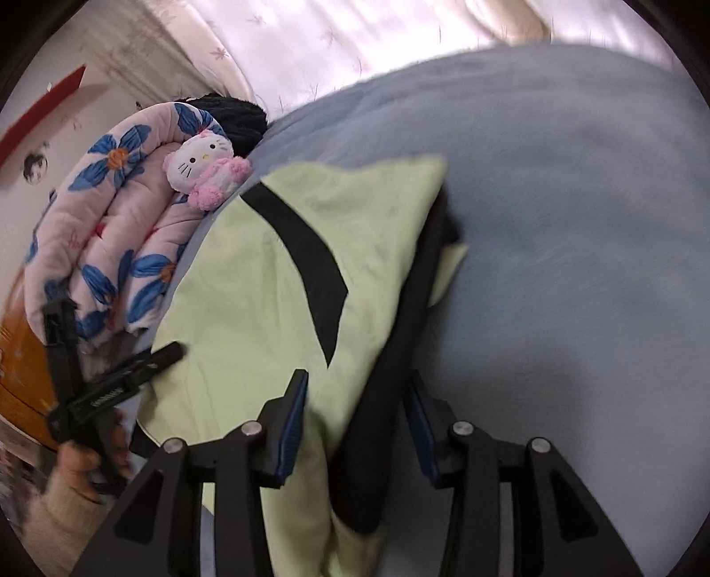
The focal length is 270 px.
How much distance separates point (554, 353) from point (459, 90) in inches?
15.26

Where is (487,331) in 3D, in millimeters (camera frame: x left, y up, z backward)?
(-70, -14, -132)

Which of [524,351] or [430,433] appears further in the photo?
[524,351]

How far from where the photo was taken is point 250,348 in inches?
6.61

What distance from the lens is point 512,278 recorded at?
0.137m

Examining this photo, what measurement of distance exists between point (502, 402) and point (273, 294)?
0.473 feet

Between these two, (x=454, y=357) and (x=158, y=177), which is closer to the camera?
(x=454, y=357)

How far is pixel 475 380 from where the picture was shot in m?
0.122

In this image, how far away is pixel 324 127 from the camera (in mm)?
453

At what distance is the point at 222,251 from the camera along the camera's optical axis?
207 mm

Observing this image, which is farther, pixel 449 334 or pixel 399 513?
pixel 449 334

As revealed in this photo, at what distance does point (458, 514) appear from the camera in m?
0.045

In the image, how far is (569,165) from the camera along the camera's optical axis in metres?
0.143

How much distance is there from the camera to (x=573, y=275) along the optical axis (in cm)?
11.6

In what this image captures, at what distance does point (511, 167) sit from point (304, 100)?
846mm

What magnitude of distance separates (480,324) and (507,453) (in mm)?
82

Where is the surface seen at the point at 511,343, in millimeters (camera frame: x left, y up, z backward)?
(-79, -19, -121)
